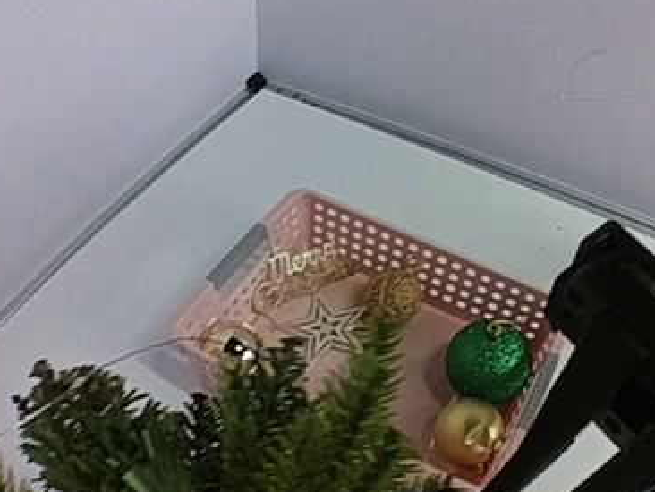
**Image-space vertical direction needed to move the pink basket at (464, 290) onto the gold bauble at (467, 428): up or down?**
down

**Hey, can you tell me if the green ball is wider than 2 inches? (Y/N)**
Y

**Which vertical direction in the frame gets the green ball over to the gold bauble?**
down

